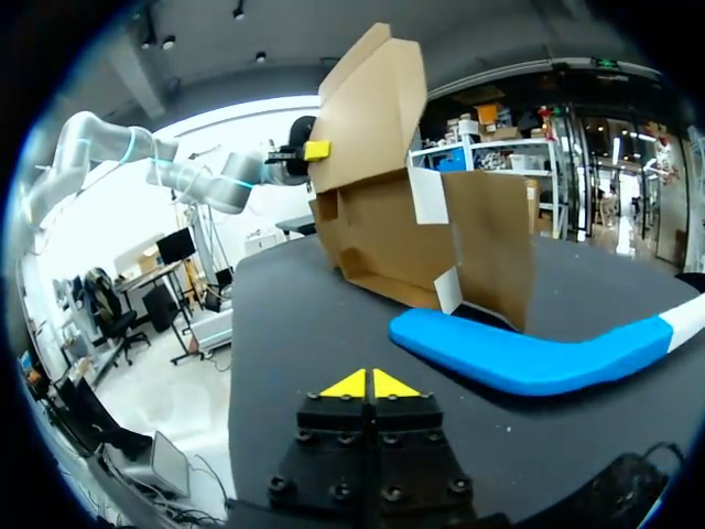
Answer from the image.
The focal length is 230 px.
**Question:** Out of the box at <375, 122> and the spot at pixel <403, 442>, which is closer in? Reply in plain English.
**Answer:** Should be the spot at pixel <403, 442>.

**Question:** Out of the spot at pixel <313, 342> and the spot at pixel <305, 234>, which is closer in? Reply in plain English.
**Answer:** Should be the spot at pixel <313, 342>.

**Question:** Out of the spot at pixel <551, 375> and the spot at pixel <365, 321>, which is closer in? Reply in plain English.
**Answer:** Should be the spot at pixel <551, 375>.

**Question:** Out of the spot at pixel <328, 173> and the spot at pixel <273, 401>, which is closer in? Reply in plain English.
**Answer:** Should be the spot at pixel <273, 401>.

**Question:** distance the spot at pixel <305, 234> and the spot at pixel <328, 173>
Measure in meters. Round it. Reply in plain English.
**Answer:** approx 1.22 m

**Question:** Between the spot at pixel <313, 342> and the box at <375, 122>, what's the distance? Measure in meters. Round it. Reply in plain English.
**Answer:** I get 0.22 m.

